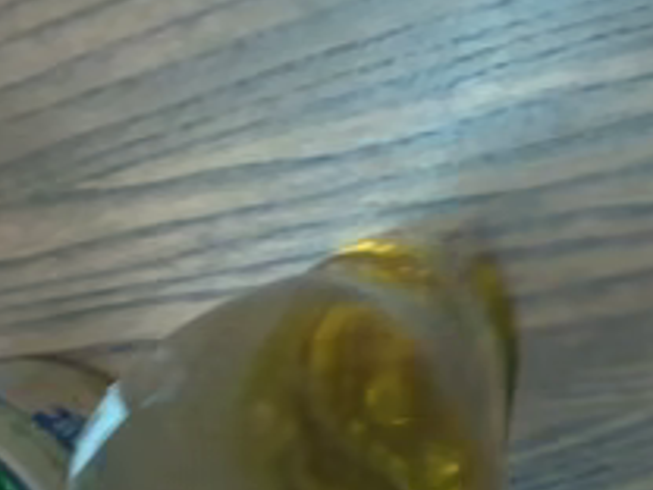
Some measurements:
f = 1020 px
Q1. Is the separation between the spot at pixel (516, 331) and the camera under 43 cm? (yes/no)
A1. yes

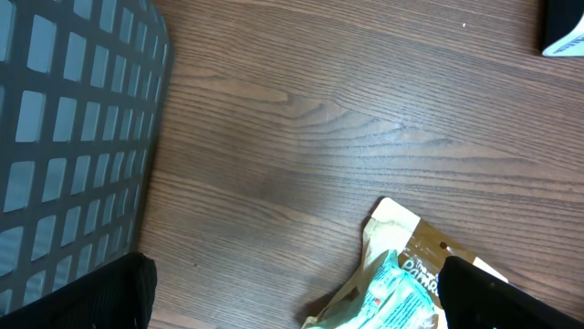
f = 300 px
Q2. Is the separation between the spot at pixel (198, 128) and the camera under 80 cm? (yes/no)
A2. yes

